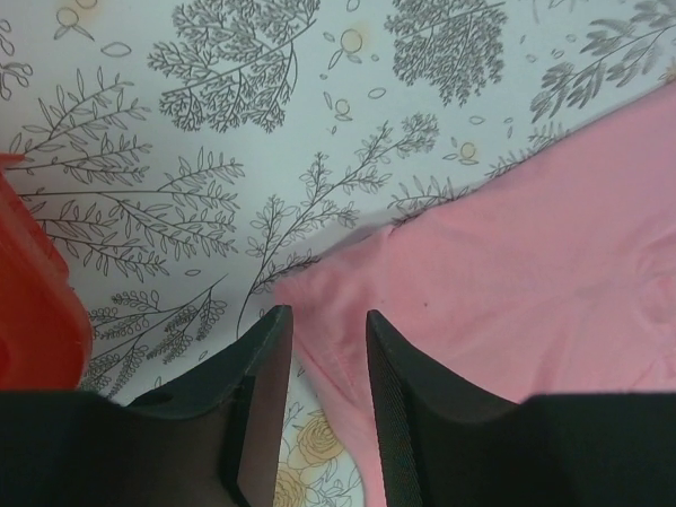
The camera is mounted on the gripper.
> What's the camera's distance to the spot at column 38, row 111?
A. 32.4 centimetres B. 14.8 centimetres
B.
> Estimate depth: the spot at column 333, row 487.
A. 22.0 centimetres B. 12.2 centimetres
A.
> How much deeper does the spot at column 472, row 67 sit in the image than the spot at column 2, row 106?
A. 10.3 centimetres B. 5.5 centimetres
B.
> I'm trying to figure out if the spot at column 659, row 26 or the spot at column 221, row 460 is closer to the camera. Which?
A. the spot at column 659, row 26 B. the spot at column 221, row 460
B.
> How far into the scene is the spot at column 85, row 164, counting from the camera?
A. 15.6 centimetres B. 33.2 centimetres
A.
> The spot at column 38, row 111 is how far from the spot at column 333, row 487?
A. 20.7 centimetres B. 11.4 centimetres
A.
